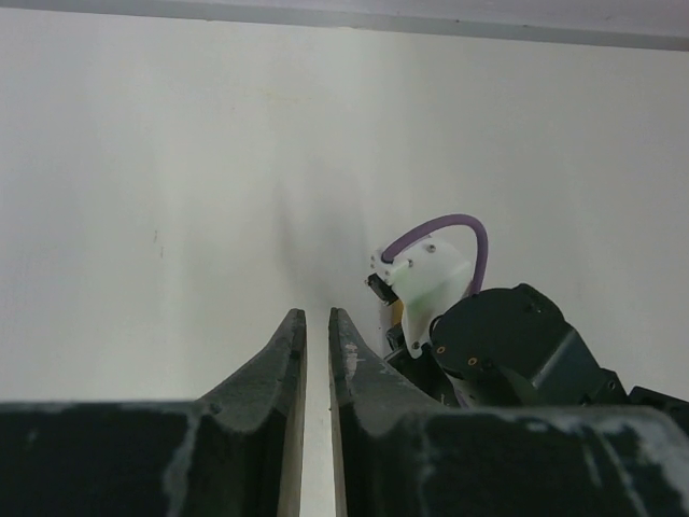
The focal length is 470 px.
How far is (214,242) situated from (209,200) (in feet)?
0.140

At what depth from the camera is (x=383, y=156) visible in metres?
0.502

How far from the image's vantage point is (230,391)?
0.084m

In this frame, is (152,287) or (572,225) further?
(572,225)

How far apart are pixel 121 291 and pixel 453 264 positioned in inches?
11.65

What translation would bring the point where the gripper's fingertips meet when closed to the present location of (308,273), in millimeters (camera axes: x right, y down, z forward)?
(-27, -5, 307)

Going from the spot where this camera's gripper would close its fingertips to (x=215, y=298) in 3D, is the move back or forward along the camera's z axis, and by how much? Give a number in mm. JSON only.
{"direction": "forward", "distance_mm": 282}

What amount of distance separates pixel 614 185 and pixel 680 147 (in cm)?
11.9

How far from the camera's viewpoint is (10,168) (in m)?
0.416

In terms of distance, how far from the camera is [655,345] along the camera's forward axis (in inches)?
20.48

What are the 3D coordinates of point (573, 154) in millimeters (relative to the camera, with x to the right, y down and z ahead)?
(267, -121, 554)

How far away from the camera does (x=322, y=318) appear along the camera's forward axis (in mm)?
449

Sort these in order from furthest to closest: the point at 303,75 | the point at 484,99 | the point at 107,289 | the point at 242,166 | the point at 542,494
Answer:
the point at 484,99 > the point at 303,75 > the point at 242,166 > the point at 107,289 > the point at 542,494

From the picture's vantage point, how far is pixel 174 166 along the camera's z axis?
0.450m

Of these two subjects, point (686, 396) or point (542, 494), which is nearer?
point (542, 494)

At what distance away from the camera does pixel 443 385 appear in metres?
0.319

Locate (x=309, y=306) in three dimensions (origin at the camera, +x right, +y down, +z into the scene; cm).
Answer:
(-3.4, 4.6, 44.9)

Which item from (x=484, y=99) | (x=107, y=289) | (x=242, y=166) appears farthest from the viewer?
(x=484, y=99)

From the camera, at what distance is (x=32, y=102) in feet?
1.423

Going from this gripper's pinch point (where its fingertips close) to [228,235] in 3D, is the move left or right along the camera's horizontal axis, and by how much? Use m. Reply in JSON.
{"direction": "left", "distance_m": 0.104}

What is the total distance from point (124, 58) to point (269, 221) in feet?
0.739

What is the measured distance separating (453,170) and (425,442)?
50.8 cm

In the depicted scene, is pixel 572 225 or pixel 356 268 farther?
pixel 572 225

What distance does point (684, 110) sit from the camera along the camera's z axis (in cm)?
60.6

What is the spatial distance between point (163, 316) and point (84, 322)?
67mm

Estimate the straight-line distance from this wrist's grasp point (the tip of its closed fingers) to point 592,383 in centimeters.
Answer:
15.0

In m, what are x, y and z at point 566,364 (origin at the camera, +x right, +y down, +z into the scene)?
(0.099, 0.047, 0.211)
